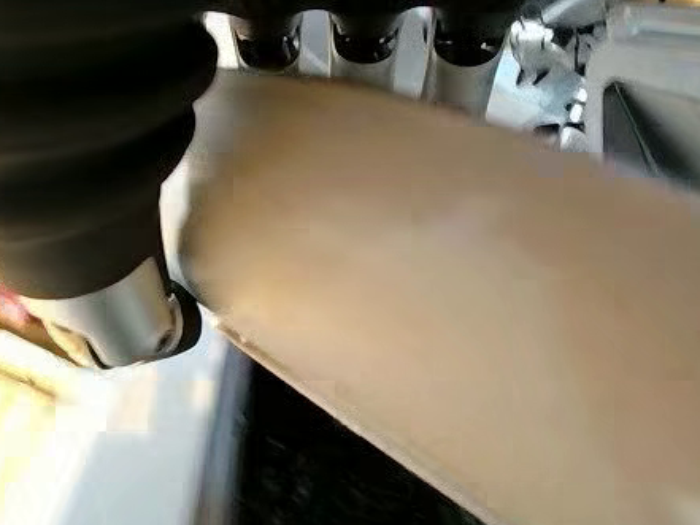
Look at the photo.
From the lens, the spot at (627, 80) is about 53.2 cm away.
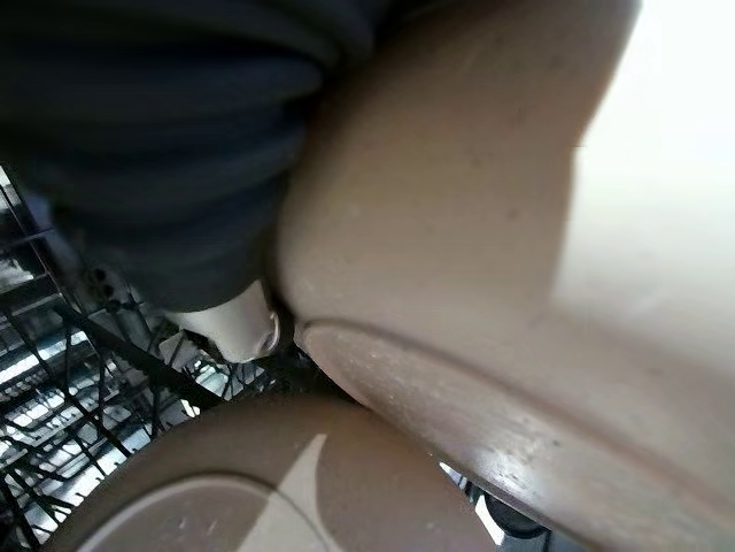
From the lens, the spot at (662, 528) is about 6.7 cm away.
